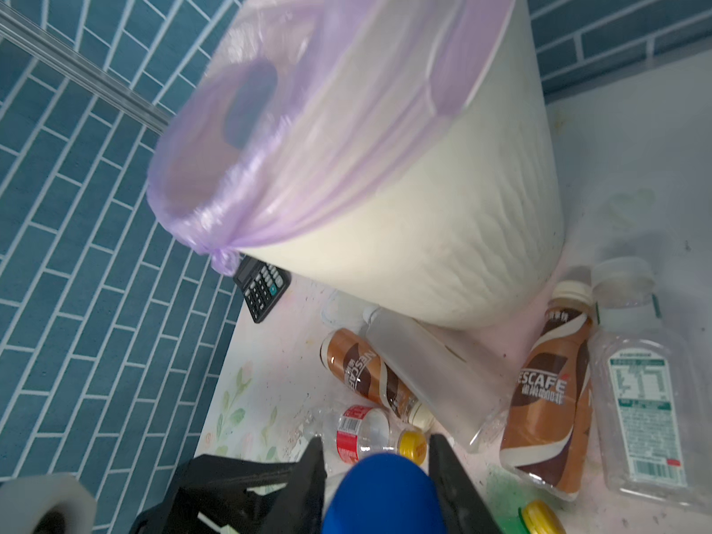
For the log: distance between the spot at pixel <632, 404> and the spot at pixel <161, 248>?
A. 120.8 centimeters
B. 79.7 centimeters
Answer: B.
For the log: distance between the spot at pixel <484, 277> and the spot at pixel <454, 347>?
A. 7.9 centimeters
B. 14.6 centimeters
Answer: B.
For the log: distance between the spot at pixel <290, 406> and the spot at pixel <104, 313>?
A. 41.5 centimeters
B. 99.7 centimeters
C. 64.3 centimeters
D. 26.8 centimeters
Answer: A.
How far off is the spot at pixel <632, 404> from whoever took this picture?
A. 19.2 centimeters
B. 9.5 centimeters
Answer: A.
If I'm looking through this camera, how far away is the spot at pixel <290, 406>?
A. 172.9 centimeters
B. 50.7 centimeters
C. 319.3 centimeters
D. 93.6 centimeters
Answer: B.
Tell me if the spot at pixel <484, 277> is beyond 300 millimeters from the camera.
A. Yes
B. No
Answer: B.
